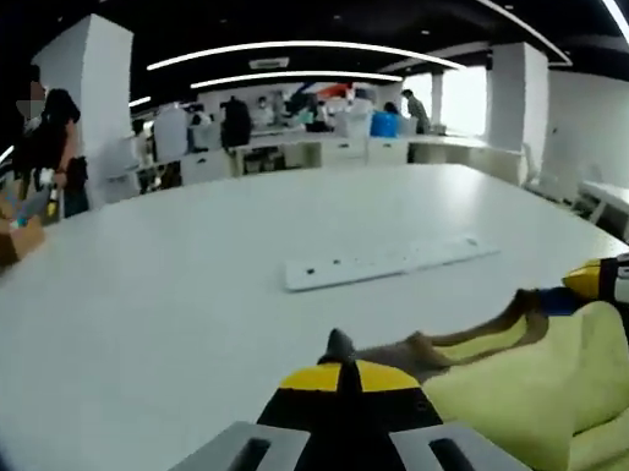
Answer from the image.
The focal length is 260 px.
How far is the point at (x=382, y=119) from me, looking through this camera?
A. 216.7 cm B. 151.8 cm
A
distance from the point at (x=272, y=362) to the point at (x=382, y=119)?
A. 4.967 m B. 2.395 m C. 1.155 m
B
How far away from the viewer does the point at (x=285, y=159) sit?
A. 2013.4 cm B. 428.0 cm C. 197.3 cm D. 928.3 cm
B
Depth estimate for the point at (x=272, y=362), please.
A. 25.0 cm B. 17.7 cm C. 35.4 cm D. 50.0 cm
B
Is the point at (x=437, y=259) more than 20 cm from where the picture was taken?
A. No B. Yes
B
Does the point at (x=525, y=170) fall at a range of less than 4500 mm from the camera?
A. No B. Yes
B
